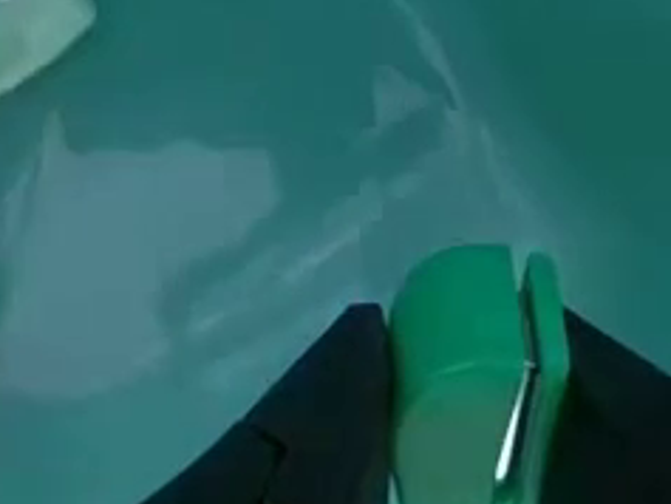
farther from camera: the spot at pixel (341, 7) or the spot at pixel (632, 123)?
=> spot at pixel (341, 7)
Say the depth of the spot at pixel (573, 281). In inches, please. Number only.
=> 6.0
How far away from the viewer does the spot at pixel (273, 312) sit (inches)? Number only.
=> 6.1
Say the depth of the spot at pixel (629, 12). In inches, please. Number only.
=> 3.5
Camera-to-spot at pixel (97, 414) range (inches)? Number only.
=> 6.2
Kindly provide the distance between the spot at pixel (573, 281) and the spot at pixel (632, 123). In inches, please. Number only.
=> 1.9
How far are the spot at pixel (341, 7) and the spot at pixel (273, 312) from each other (inches)? Number only.
=> 2.1
